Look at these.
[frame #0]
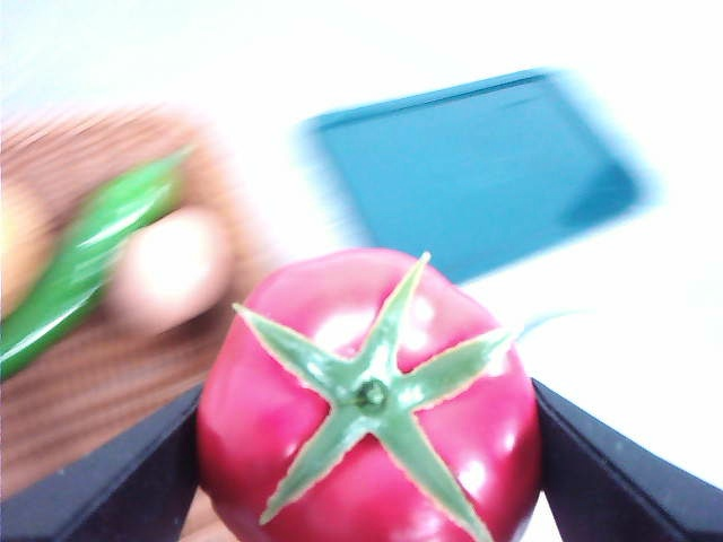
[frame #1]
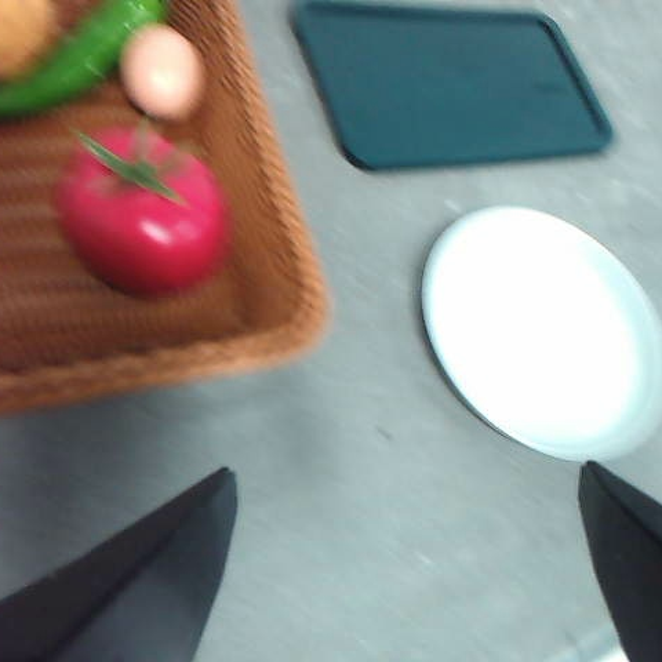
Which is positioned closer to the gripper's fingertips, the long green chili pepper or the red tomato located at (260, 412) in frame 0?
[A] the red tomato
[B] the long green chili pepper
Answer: A
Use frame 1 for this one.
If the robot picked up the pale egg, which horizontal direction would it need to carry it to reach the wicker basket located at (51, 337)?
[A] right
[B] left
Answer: B
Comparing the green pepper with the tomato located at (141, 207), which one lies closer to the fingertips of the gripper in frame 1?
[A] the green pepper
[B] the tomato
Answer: B
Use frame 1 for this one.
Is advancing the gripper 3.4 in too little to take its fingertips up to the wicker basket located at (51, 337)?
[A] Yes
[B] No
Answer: A
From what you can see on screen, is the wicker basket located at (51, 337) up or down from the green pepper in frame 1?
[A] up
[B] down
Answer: B
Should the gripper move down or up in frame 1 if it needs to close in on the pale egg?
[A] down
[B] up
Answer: B
